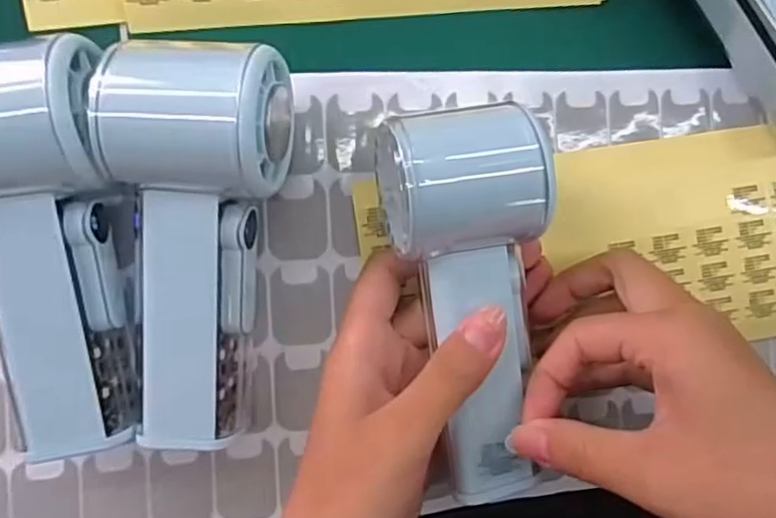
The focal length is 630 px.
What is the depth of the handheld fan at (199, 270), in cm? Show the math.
Edges: (189, 42), (189, 449)
Actual size ≈ 16.3 cm
Size in pixels = 449 - 42 = 407 px
Depth = focal length * actual size / size in pixels = 630 * 16.3 / 407 = 25.2 cm
